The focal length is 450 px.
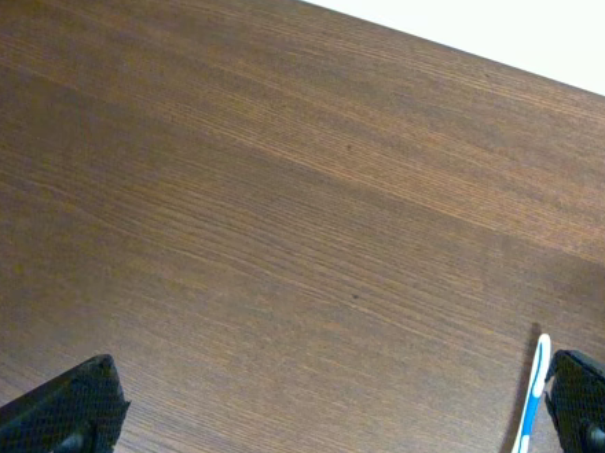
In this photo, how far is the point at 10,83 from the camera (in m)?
0.421

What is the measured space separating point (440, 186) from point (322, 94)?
0.434 feet

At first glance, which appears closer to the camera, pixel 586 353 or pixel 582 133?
pixel 586 353

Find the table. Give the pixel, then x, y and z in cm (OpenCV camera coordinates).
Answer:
[311, 177], at (0.8, -4.2, 38.6)

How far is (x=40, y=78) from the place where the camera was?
42.0cm

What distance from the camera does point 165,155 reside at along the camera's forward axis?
40.0cm

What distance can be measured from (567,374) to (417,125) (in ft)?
1.069

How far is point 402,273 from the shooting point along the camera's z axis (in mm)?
369

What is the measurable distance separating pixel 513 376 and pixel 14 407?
363 mm

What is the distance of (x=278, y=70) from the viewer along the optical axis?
40.2 cm

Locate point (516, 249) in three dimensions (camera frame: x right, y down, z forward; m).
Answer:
(0.181, 0.019, 0.363)

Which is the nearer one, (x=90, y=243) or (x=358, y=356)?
(x=358, y=356)

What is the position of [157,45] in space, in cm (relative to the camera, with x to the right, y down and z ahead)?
(-13.1, -16.5, 41.5)

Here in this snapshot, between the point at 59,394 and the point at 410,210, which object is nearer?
the point at 59,394

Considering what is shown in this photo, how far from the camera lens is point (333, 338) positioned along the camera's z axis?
1.202 ft

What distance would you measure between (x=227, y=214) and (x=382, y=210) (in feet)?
0.434

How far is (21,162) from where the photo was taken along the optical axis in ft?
1.345

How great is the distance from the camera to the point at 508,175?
1.220 ft
